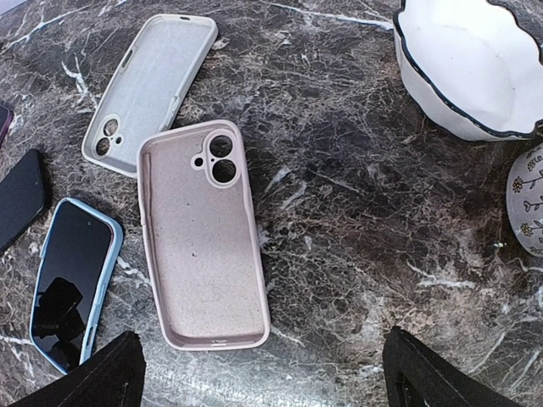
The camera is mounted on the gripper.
If the robot grabbed at the view's centre and missed the phone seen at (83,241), on which side of the phone did that attempt land, right or left?
right

Taking x to grow rightward, would the offset dx = x_centre - x_object for the phone be negative or positive?
positive

